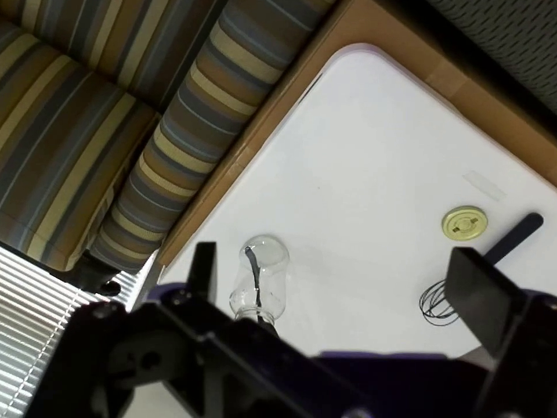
Q: Which is the more faraway one, the point at [132, 146] or the point at [150, 366]? Use a full sentence.
A: Of the point at [132, 146] and the point at [150, 366], the one with the larger depth is the point at [132, 146].
Q: Is it more than 400 mm from the camera to the point at [443, 315]? Return a boolean.
A: True
Q: How much distance separates the camera from the lid @ [465, 223] (mm)? Use a full sentence.
A: As far as I can tell, the lid @ [465, 223] is 701 mm from the camera.
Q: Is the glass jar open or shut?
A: The glass jar is open, with something dark sticking into it.
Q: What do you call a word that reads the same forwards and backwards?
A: A word that reads the same both ways is called a palindrome.
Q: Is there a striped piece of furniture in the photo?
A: Yes, there is a striped seat beside the table.
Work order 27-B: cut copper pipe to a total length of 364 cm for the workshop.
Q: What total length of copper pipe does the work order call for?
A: The work order calls for 364 cm of copper pipe.
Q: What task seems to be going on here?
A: Handling items on a table
Q: dist the lid @ [465, 223] to the point at [443, 315] (mm)? Use a full sentence.
A: A straight line from the lid @ [465, 223] to the point at [443, 315] would be 227 mm long.
